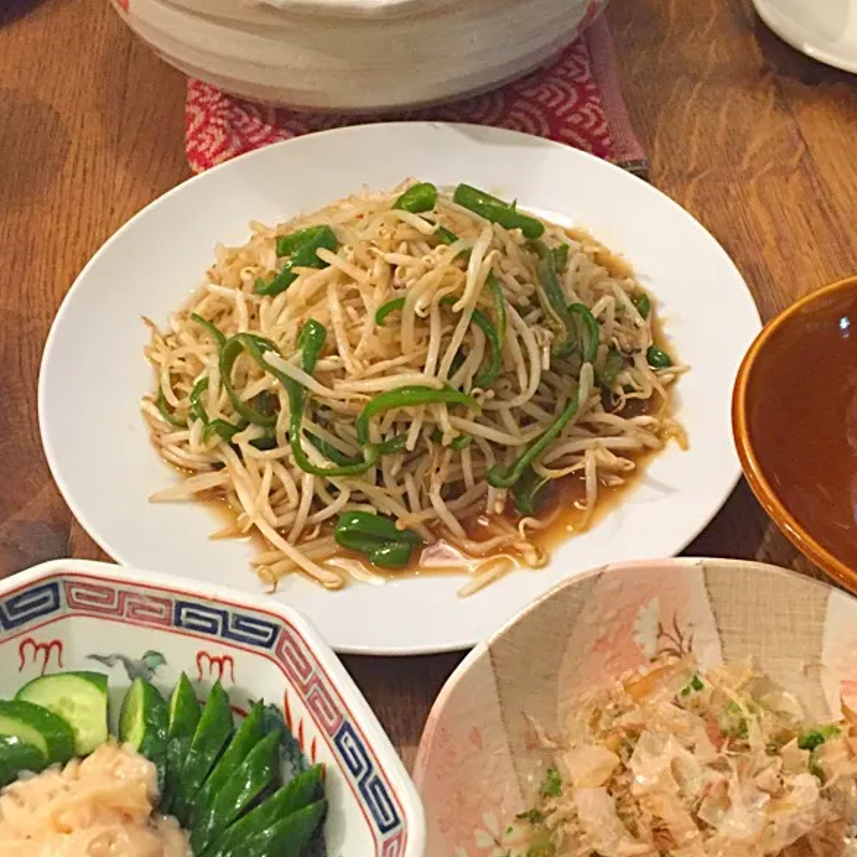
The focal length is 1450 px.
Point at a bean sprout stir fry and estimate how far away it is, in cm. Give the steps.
Position in the image: (407, 384)
Endpoints: (144, 410), (680, 366)
Size in the image = sqrt((680 - 144)^2 + (410 - 366)^2) = 538 px
Physical size: about 20.8 cm
Distance from the camera = focal length * physical size / size in the image = 1450 * 20.8 / 538 = 56.1 cm
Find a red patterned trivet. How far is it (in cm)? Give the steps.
Position in the image: (516, 106)
Endpoints: (186, 128), (621, 101)
Size in the image = sqrt((621 - 186)^2 + (128 - 101)^2) = 436 px
Physical size: about 20.4 cm
Distance from the camera = focal length * physical size / size in the image = 1450 * 20.4 / 436 = 67.8 cm
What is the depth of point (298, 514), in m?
0.54
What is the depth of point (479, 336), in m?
0.56
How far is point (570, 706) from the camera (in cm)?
47.1
